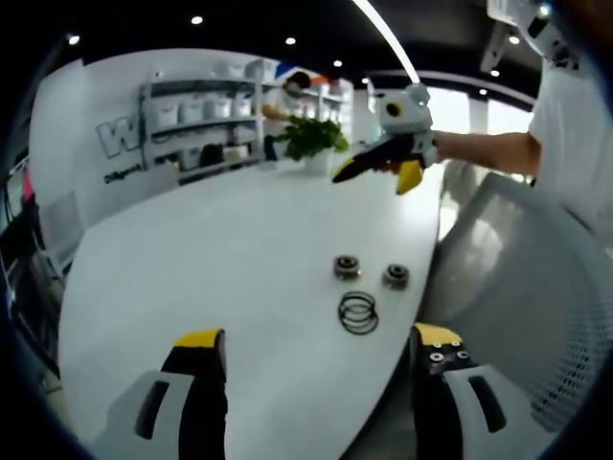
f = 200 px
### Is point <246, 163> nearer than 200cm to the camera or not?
no

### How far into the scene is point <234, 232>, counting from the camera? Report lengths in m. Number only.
0.434

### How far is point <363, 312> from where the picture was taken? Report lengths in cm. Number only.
23.3

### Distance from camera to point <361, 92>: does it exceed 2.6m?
yes

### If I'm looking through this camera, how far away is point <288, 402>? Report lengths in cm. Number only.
13.6

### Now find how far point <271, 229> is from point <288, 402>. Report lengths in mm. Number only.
352

